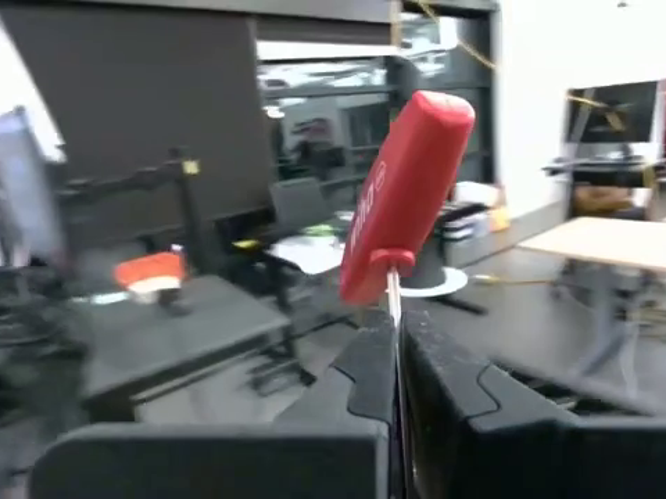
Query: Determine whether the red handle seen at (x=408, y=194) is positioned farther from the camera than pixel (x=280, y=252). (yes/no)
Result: no
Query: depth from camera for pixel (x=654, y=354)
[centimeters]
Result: It's about 238.5 cm away.
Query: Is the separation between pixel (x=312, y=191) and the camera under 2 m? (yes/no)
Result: no
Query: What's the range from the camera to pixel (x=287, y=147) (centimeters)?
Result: Estimated at 386.4 cm.
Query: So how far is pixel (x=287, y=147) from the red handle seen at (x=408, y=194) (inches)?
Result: About 152.5 in, straight-line.
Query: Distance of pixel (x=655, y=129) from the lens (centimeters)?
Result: That's 246.7 cm.
